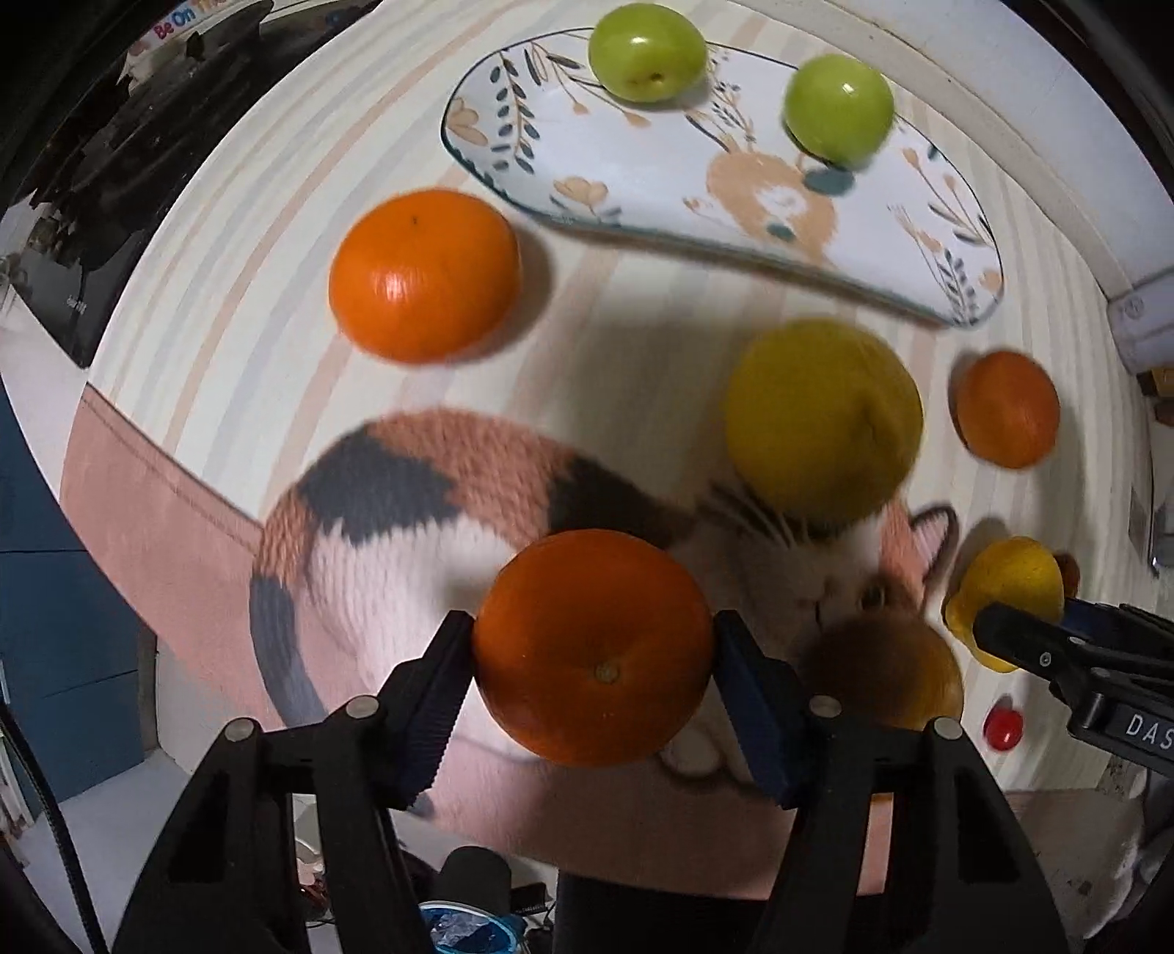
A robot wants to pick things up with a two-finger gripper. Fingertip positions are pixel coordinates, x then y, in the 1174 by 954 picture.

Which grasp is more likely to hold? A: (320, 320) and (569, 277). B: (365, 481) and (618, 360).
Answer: A

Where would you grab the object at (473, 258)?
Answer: [[332, 365], [543, 236]]

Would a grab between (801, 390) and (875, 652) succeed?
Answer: No

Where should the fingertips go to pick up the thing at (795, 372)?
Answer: [[756, 299], [863, 560]]

